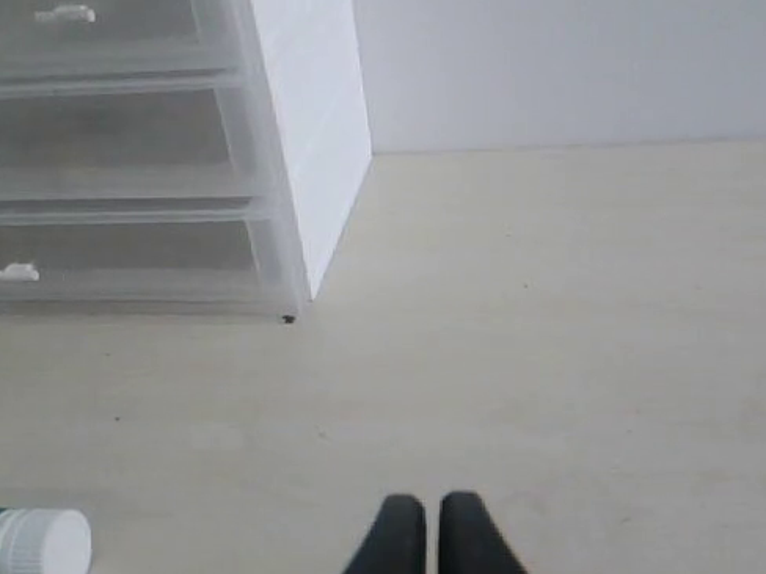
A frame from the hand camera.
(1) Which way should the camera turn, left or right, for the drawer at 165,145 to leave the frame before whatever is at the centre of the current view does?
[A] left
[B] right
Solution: [B] right
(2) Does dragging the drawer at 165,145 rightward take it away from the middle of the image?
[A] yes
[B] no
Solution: [B] no
